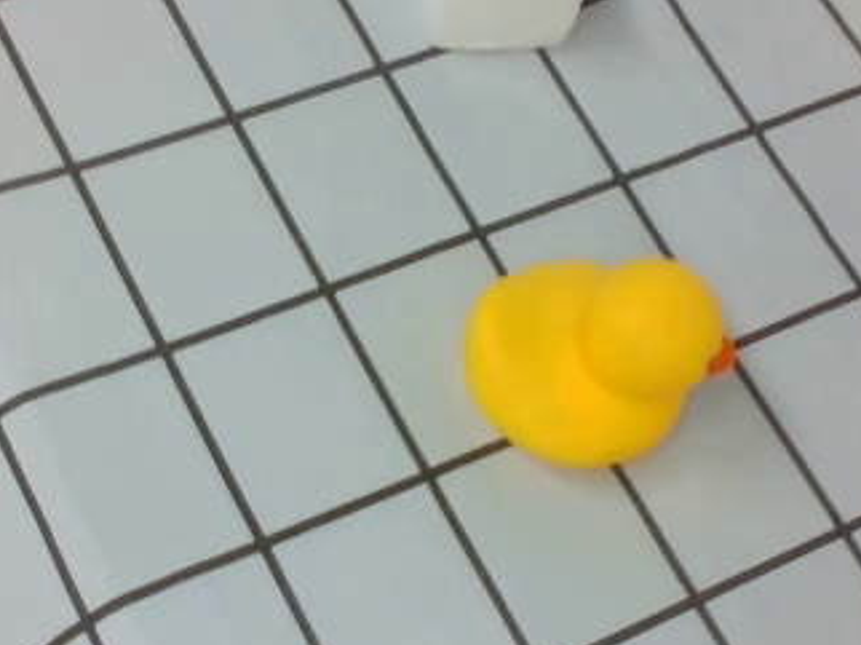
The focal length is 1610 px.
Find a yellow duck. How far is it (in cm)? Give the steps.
Pixel: (589, 357)
Edges: (597, 267), (603, 465)
Size in the image = √((603 − 597)² + (465 − 267)²) = 198 px
Physical size ≈ 4.4 cm
Distance from the camera = focal length × physical size / size in the image = 1610 × 4.4 / 198 = 35.8 cm
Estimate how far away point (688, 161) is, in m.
0.40
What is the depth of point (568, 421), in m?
0.35
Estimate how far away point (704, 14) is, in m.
0.42
